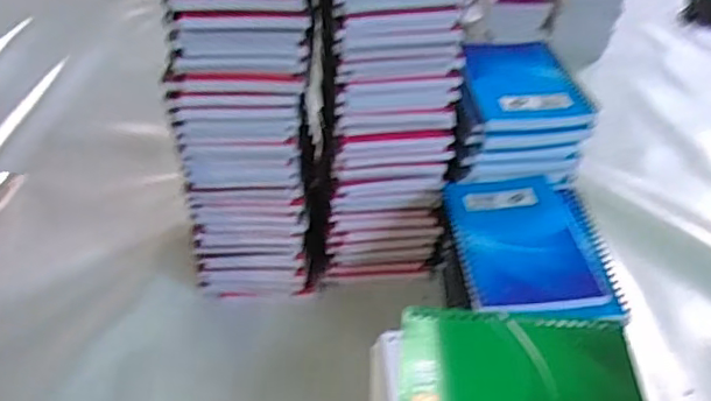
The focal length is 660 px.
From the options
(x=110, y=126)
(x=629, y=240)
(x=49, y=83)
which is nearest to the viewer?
(x=629, y=240)

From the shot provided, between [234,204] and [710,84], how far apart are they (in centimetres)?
72.1

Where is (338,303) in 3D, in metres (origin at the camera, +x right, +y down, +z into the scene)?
(-0.014, 0.087, 0.554)

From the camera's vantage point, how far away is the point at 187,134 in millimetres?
482

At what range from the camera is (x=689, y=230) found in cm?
62.8

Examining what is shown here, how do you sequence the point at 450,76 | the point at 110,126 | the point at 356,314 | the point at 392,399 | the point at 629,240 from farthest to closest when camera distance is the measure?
1. the point at 110,126
2. the point at 629,240
3. the point at 356,314
4. the point at 450,76
5. the point at 392,399

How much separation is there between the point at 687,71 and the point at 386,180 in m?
0.636

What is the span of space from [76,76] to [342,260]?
0.562 m

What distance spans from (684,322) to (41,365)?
507 mm

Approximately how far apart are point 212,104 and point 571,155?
0.894ft

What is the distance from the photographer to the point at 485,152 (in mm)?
488

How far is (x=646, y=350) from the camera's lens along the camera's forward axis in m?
0.489

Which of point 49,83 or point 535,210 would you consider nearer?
point 535,210

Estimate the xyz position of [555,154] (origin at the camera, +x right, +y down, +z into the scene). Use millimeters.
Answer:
(151, -35, 500)

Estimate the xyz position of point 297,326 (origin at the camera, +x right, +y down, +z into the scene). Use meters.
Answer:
(-0.047, 0.103, 0.539)

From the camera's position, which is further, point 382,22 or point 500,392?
point 382,22

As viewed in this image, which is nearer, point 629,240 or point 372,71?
point 372,71

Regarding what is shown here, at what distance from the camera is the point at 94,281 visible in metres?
0.597

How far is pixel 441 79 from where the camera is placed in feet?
1.548

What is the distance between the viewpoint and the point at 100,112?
83.5 cm

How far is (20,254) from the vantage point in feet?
2.049

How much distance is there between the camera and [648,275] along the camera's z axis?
0.575 metres

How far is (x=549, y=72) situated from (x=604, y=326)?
0.723ft
